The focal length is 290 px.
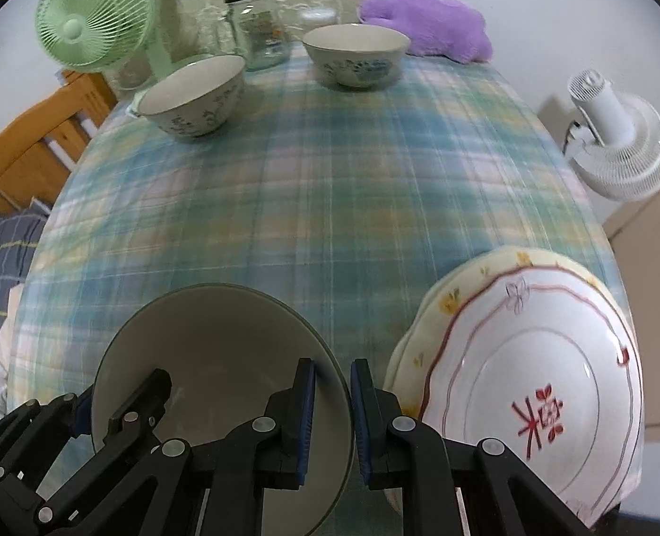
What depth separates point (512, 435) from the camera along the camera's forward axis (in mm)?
122

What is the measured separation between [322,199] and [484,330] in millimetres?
155

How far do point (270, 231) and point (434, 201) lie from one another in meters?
0.133

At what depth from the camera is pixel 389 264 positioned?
0.659ft

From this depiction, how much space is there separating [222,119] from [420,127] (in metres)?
0.205

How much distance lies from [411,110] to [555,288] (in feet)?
0.801

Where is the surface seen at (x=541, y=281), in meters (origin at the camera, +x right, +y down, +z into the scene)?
(0.125, 0.005, 0.139)

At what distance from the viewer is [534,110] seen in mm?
509

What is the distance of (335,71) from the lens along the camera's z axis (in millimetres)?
270

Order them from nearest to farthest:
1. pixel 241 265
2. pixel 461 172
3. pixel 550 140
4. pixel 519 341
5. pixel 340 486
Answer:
pixel 340 486 → pixel 519 341 → pixel 241 265 → pixel 461 172 → pixel 550 140

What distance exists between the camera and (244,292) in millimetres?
127

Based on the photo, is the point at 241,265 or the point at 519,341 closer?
the point at 519,341

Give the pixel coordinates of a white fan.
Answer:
(616, 141)

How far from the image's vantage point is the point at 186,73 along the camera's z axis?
263 millimetres

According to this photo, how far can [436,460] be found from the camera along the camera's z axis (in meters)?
0.058

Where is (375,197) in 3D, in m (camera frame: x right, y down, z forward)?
(0.036, -0.057, 0.229)

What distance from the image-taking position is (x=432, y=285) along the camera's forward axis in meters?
0.192

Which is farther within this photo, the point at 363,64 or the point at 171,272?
the point at 363,64
